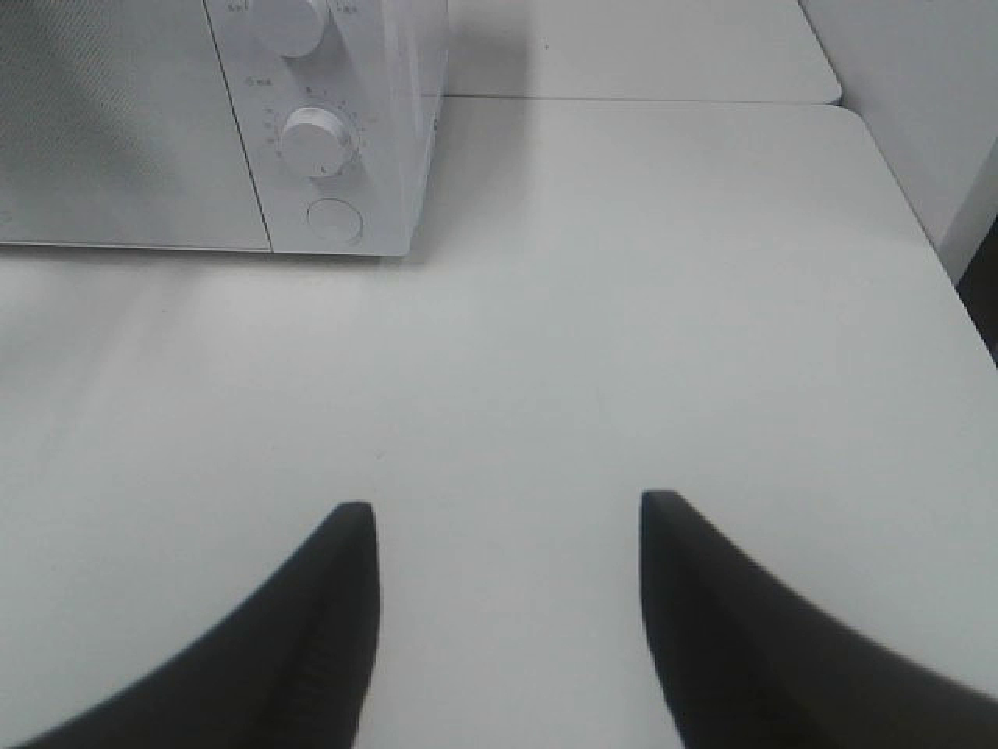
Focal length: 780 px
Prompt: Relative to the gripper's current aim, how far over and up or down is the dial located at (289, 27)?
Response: Left: 3.9 inches / up: 3.2 inches

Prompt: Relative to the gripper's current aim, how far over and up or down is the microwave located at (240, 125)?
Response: Left: 5.6 inches / up: 1.2 inches

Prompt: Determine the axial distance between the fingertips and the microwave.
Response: 14.5 inches

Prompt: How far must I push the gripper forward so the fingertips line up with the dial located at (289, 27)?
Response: 12.8 inches

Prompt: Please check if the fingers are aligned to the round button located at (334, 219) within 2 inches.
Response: No

